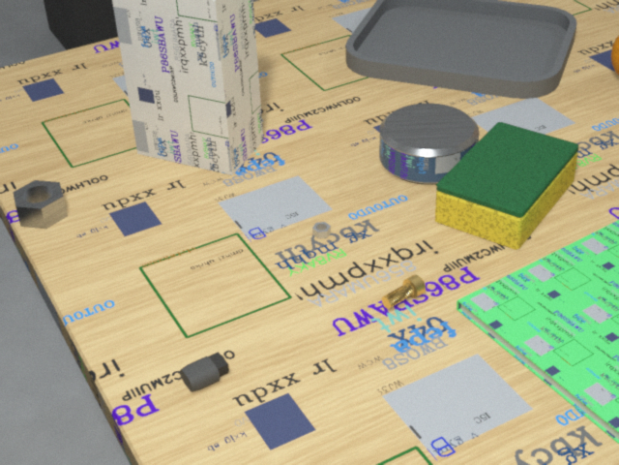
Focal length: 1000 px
### In this picture, how far from the camera is the tray @ x=464, y=46?
Estimated at 104.5 centimetres.

### Range to the sponge @ x=506, y=184?
Around 78.1 centimetres.

### What depth does the camera see the bolt @ x=405, y=291 at?
72.4 centimetres from the camera.

### Roughly how far is the tray @ x=464, y=46 from the nut @ x=40, y=204 in the actual scene?
Close to 47.7 centimetres.

### From this vantage point, how far off is the nut @ x=40, y=204?
I'd say 81.1 centimetres.

